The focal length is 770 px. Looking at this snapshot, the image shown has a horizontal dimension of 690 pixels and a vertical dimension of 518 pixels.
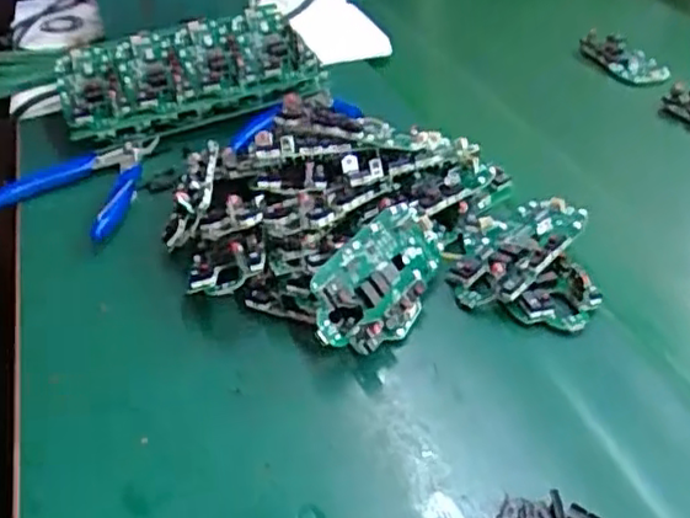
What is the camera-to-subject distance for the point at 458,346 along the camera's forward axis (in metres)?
0.40

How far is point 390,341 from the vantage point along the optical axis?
0.39m

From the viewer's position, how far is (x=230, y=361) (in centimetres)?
39.2

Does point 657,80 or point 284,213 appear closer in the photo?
point 284,213

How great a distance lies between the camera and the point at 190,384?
0.38 meters

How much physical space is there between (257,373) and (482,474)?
0.395 feet

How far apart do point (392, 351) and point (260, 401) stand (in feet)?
0.23

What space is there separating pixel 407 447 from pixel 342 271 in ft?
0.31

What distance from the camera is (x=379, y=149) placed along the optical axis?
1.476 ft

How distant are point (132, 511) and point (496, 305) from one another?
0.676 feet

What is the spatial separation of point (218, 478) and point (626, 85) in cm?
51.2

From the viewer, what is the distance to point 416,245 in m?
0.42

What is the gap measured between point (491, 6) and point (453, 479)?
0.99 meters

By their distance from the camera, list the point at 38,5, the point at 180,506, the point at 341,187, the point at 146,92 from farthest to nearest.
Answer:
the point at 38,5
the point at 146,92
the point at 341,187
the point at 180,506

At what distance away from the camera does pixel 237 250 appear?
0.42 meters

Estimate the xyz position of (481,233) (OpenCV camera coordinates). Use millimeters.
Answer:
(82, -15, 464)

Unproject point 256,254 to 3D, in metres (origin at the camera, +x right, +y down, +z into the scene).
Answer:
(-0.048, -0.003, 0.416)

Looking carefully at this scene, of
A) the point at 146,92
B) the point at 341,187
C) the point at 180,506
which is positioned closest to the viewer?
the point at 180,506

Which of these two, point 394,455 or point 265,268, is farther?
point 265,268

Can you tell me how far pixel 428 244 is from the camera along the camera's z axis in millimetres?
430

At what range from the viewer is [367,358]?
0.39 meters

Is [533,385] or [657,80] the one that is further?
[657,80]

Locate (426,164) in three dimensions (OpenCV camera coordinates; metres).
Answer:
(0.049, -0.057, 0.469)
